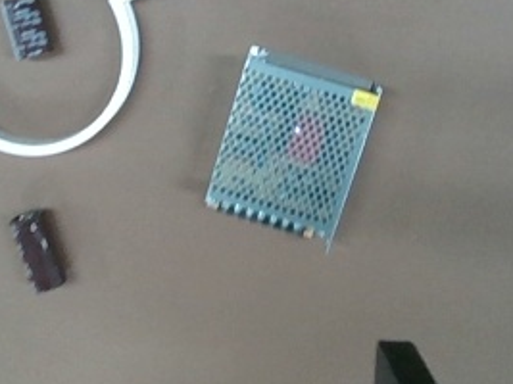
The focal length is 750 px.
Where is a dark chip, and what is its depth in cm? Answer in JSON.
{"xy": [29, 24], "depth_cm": 56.1}
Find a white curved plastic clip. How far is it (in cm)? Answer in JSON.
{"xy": [64, 137], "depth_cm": 59.6}
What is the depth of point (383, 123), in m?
0.571
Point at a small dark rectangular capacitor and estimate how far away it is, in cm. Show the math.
Location: (37, 252)
Opposite edges: (28, 210), (51, 289)
Span in pixels = sqrt((51 - 28)^2 + (289 - 210)^2) = 82 px
Actual span: about 6.7 cm
Depth = focal length * actual span / span in pixels = 750 * 6.7 / 82 = 61.3 cm
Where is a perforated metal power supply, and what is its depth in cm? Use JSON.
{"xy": [293, 143], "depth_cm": 54.5}
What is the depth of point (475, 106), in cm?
56.3
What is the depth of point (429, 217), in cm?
58.0
